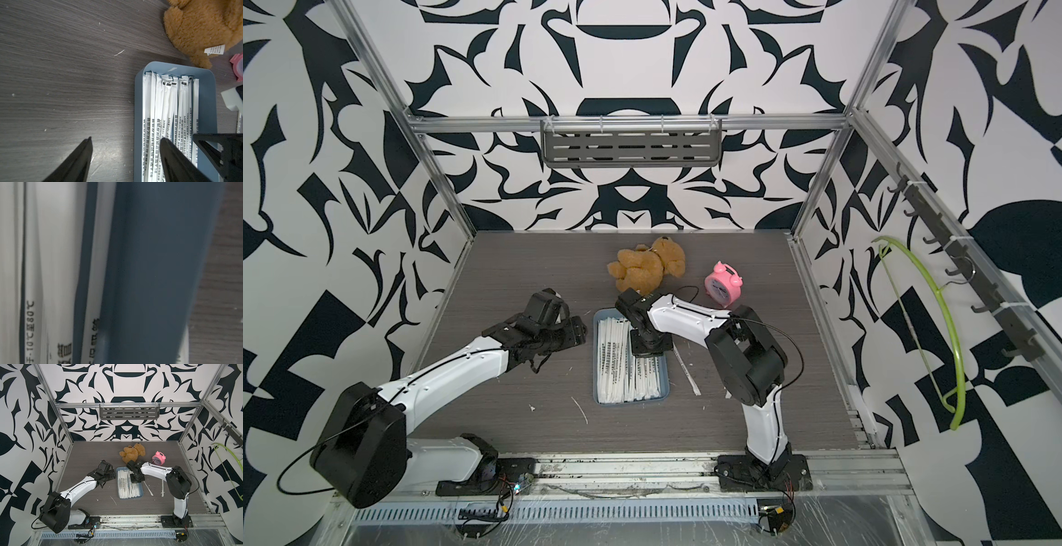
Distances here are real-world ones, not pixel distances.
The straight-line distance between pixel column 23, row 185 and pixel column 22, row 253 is 2 cm.
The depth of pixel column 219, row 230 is 10 cm.
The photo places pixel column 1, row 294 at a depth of 7 cm.
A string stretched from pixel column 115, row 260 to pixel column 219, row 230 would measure 5 cm.
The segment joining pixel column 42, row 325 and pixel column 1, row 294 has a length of 2 cm.
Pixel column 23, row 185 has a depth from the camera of 6 cm.
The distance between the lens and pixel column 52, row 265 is 7 cm.
